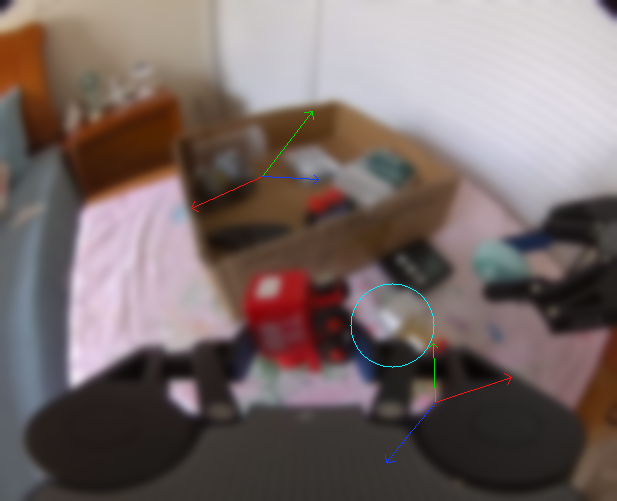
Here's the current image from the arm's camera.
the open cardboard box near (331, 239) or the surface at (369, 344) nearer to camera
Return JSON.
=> {"estimate": "surface at (369, 344)"}
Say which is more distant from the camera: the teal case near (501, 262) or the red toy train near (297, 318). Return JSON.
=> {"estimate": "teal case"}
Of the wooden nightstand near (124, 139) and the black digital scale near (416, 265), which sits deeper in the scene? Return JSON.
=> {"estimate": "wooden nightstand"}
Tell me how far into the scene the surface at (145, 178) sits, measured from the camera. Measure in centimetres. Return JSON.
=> {"estimate_cm": 37.9}
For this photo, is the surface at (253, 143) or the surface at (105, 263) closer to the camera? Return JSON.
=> {"estimate": "surface at (105, 263)"}
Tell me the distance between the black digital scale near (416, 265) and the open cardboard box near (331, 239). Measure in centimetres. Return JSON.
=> {"estimate_cm": 10.4}
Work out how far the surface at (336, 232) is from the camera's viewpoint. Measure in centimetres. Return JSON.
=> {"estimate_cm": 20.9}
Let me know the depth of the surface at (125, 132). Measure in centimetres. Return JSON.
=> {"estimate_cm": 81.9}
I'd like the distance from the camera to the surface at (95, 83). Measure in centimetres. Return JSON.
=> {"estimate_cm": 74.7}
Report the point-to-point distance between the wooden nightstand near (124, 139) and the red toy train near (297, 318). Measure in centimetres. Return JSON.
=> {"estimate_cm": 107.7}
